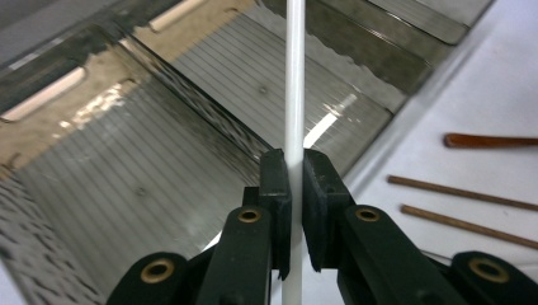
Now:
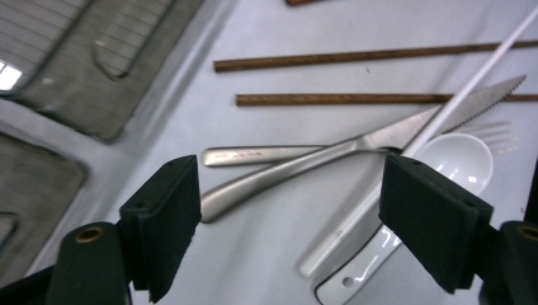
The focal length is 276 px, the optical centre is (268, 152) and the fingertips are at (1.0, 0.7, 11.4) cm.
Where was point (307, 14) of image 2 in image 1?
[459, 157]
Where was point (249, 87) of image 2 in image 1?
[410, 200]
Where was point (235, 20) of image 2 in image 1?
[404, 147]
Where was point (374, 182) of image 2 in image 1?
out of view
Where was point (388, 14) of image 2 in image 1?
[525, 173]
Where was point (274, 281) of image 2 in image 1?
out of view
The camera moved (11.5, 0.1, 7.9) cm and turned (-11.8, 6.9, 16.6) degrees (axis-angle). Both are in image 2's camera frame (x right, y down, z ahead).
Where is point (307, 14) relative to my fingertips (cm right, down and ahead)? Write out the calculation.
Same point in image 1: (459, 157)
Lens distortion: small
Without the rotation = (459, 157) rotated by (11.8, -6.9, -16.6) degrees = (405, 53)
Shift in x = 405 - 307 = 98 px
Pixels from centre = 405 - 268 = 137 px
Depth = (focal length × move right - pixels from centre × move ahead) / shift = (276 × 11.5 - 137 × 7.9) / 98 = (3174 - 1082.3) / 98 = 2091.7 / 98 = 21.3 cm
Right of the camera = (x - centre x) × depth / focal length = (307 - 268) × 21.3 / 276 = 3.0 cm
Down from the camera = (y - centre y) × depth / focal length = (14 - 152) × 21.3 / 276 = -10.7 cm
From the fingertips = (right, down, depth) - fingertips = (3.0, -10.7, 21.3) - (1.0, 0.7, 11.4) = (2.0, -11.4, 9.9) cm
Is that point where the fingertips would close? no
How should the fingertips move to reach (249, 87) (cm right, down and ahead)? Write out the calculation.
Same point in image 1: (410, 200)
Lens distortion: small
Without the rotation = (410, 200) rotated by (11.8, -6.9, -16.6) degrees = (370, 107)
Shift in x = 370 - 249 = 121 px
Pixels from centre = 370 - 268 = 102 px
Depth = (focal length × move right - pixels from centre × move ahead) / shift = (276 × 11.5 - 102 × 7.9) / 121 = (3174 - 805.8) / 121 = 2368.2 / 121 = 19.6 cm
Right of the camera = (x - centre x) × depth / focal length = (249 - 268) × 19.6 / 276 = -1.3 cm
Down from the camera = (y - centre y) × depth / focal length = (87 - 152) × 19.6 / 276 = -4.6 cm
From the fingertips = (right, down, depth) - fingertips = (-1.3, -4.6, 19.6) - (1.0, 0.7, 11.4) = (-2.3, -5.3, 8.2) cm
Is that point where the fingertips would close? no
